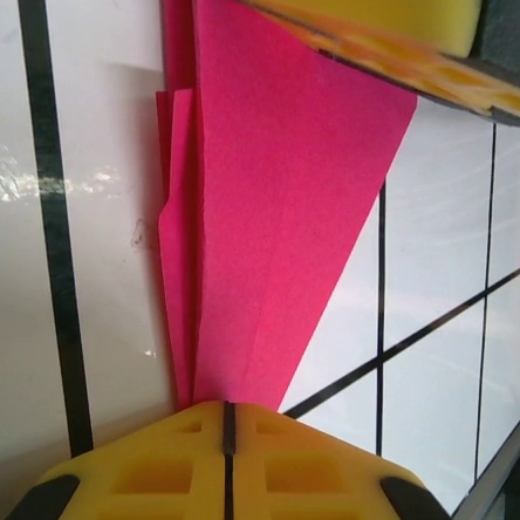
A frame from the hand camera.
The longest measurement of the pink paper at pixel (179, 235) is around 6 cm.
